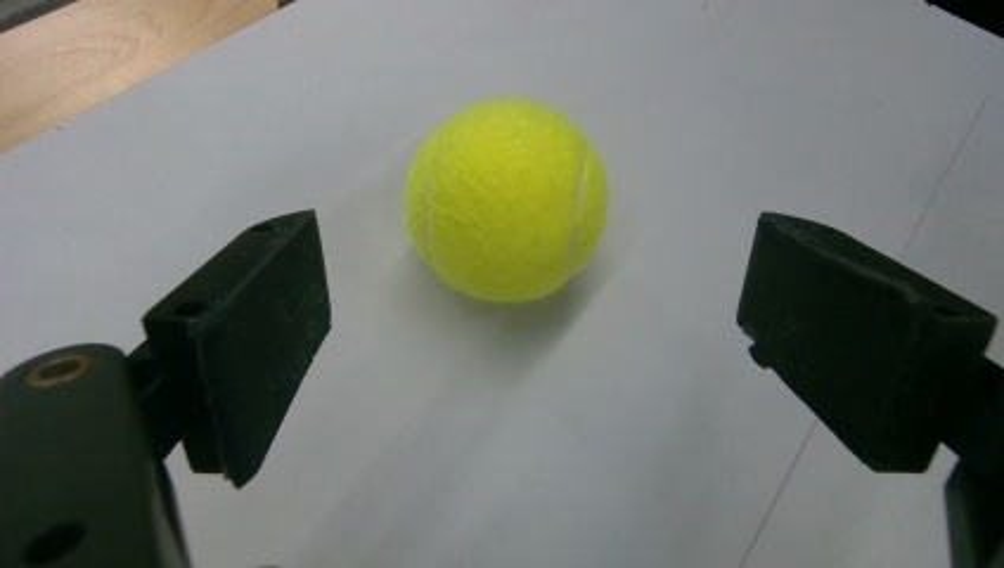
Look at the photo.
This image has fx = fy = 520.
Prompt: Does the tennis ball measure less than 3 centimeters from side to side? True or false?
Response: false

